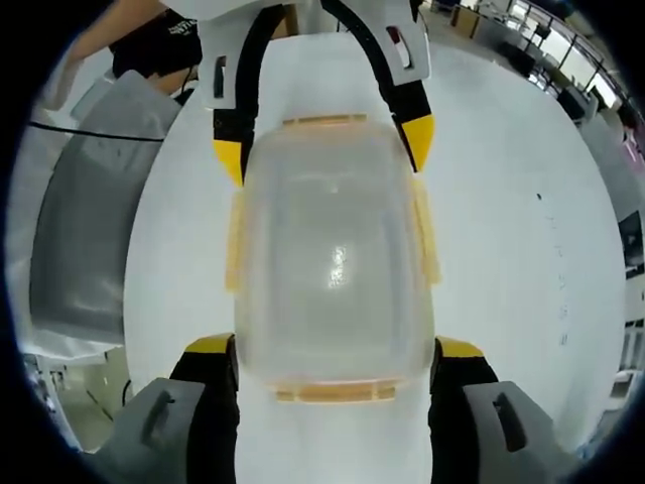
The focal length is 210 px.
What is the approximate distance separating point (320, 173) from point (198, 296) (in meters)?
0.163

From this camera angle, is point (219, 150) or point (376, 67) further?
point (219, 150)

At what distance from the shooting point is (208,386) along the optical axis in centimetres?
5.6

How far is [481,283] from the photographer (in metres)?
0.166

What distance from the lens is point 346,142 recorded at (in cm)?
14.8

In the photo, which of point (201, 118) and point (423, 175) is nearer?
point (423, 175)

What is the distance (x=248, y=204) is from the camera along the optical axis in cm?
14.2

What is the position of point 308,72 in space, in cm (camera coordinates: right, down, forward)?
(-3.7, -28.8, 26.5)

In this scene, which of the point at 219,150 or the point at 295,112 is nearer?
the point at 219,150

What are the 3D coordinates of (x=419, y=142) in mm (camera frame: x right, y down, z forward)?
(54, -63, 111)

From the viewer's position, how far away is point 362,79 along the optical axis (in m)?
0.252

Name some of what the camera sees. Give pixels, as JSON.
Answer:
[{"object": "grey chair", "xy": [86, 222]}]

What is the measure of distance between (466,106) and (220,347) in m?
0.409

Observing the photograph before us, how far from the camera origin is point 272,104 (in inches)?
9.52

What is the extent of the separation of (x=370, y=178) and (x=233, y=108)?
103 mm

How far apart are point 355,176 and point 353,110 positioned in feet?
0.487

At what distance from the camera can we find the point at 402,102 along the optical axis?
9.1 centimetres

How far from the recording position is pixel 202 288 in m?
0.179
